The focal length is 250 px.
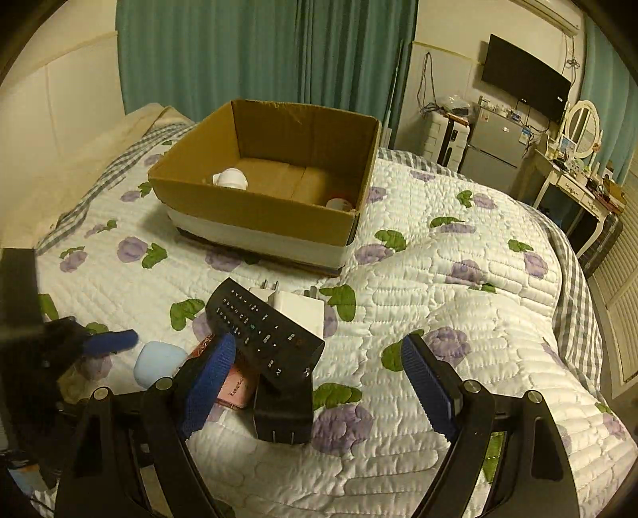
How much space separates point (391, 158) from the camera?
40.4cm

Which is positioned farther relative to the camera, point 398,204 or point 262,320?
point 398,204

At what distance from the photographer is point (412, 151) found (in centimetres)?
178.6

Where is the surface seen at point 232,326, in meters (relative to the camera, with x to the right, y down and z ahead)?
(-0.070, 0.048, 0.187)

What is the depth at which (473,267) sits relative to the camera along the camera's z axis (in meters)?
0.222

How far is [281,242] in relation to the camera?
0.227m

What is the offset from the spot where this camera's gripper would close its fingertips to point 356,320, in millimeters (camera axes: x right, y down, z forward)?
(34, 13, 93)

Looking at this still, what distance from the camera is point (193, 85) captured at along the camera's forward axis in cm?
90.9

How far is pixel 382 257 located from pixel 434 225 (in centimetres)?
9.2

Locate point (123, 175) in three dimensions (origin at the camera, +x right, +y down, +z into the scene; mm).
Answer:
(-396, -188, 355)

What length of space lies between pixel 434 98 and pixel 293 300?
6.506 feet

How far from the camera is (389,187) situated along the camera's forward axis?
0.350 meters

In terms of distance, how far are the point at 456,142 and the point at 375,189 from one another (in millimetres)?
1365

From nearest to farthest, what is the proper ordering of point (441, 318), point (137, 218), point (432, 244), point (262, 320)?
point (262, 320), point (441, 318), point (432, 244), point (137, 218)

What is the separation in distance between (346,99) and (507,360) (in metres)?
2.187

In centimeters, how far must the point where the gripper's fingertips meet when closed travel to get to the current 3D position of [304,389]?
4.6

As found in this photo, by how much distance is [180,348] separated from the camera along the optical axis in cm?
18.7

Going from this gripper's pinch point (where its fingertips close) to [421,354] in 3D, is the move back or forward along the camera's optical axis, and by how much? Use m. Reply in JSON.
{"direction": "back", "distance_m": 0.040}

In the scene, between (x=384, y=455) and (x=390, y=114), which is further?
(x=390, y=114)

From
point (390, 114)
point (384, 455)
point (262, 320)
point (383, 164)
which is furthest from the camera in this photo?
point (390, 114)

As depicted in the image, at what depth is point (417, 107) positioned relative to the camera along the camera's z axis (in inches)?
59.36

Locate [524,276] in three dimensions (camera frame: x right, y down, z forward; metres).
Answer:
(0.239, 0.010, 0.211)

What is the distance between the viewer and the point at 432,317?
0.207 meters

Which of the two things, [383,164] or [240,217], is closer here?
[240,217]

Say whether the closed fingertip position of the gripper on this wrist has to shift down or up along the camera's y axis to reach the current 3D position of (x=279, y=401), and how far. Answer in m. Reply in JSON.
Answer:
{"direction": "down", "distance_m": 0.046}

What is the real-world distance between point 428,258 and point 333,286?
103 mm

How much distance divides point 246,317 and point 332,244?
0.095 m
